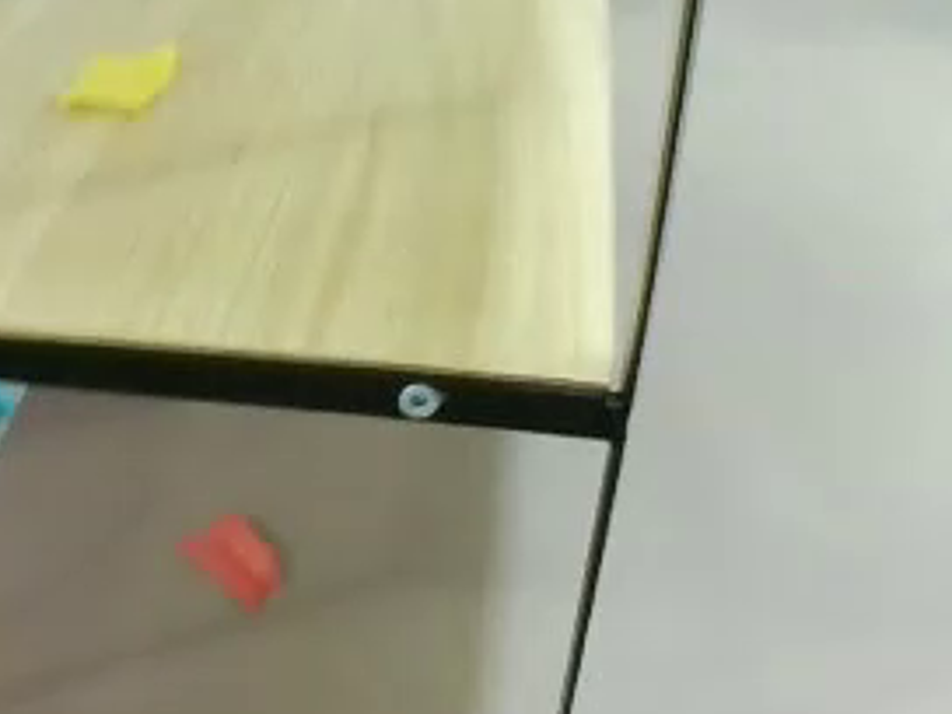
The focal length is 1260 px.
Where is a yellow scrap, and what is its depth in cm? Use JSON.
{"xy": [120, 82], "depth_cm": 30.9}
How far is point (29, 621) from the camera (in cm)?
39.6
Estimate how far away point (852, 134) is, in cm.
63.3
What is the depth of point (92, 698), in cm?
37.6
